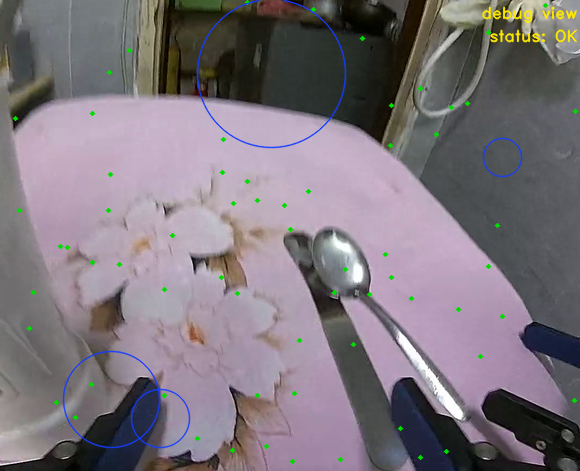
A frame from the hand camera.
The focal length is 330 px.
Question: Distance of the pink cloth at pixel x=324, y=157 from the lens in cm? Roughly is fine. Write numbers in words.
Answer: Thirty-four centimetres

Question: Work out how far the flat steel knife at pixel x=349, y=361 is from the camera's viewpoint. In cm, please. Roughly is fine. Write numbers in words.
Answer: Sixteen centimetres

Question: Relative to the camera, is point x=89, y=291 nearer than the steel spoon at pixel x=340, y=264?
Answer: Yes

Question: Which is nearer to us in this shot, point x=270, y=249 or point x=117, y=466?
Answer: Point x=117, y=466

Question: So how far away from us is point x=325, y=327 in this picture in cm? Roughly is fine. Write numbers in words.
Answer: Seventeen centimetres

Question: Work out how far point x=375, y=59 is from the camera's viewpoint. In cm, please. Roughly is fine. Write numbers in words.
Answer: One hundred fourteen centimetres

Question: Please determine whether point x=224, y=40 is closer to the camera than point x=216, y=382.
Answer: No

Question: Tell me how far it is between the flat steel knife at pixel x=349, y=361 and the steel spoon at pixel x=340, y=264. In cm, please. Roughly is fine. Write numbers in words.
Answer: Six centimetres

